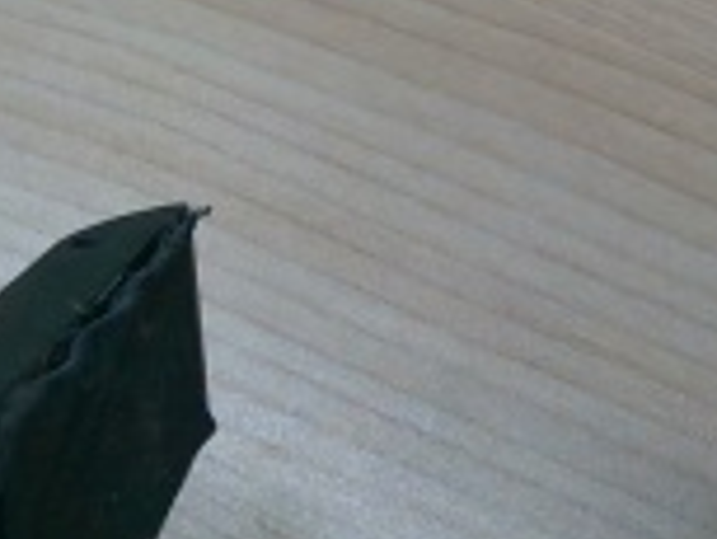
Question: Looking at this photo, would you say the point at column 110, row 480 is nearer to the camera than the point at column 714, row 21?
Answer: Yes

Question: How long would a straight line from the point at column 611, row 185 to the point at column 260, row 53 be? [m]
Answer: 0.060

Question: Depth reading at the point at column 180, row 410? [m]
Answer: 0.096

